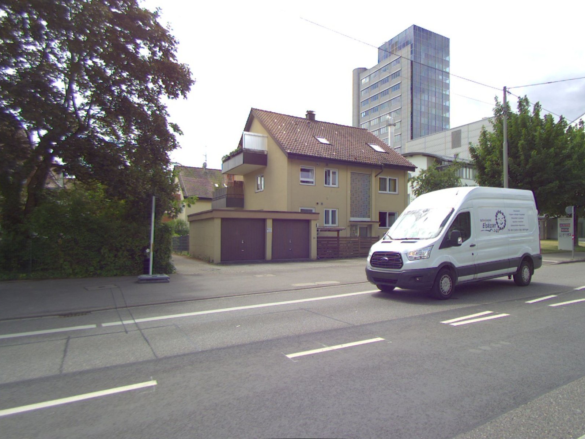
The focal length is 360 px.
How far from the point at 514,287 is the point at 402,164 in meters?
19.9

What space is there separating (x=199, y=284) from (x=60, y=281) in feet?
13.0

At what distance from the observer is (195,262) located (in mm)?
18063

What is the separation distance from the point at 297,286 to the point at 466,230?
465 centimetres

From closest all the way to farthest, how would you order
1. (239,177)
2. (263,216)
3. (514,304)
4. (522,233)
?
(514,304) < (522,233) < (263,216) < (239,177)

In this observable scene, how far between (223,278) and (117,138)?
23.5 feet

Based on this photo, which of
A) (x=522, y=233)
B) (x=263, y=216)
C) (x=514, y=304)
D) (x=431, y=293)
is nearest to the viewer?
(x=514, y=304)

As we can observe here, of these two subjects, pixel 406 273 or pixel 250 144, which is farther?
pixel 250 144

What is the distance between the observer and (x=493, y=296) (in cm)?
794

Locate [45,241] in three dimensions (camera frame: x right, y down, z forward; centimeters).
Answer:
(-754, 66, 1136)

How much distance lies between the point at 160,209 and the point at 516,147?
78.6 ft

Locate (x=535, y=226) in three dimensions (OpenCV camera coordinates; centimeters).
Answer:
(737, 20, 1059)

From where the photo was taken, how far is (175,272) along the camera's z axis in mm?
13331

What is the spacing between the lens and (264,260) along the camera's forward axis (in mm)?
18886

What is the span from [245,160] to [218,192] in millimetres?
7259

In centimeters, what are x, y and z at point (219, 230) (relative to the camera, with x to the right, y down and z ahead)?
(-369, 52, 1855)

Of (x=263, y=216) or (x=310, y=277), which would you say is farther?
(x=263, y=216)

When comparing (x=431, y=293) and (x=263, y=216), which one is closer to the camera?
(x=431, y=293)

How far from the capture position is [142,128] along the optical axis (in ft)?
36.8

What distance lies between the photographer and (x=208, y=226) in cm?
1868

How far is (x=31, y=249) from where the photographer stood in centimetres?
1129

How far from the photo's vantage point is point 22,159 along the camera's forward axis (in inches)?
374

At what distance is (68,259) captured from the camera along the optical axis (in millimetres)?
11614
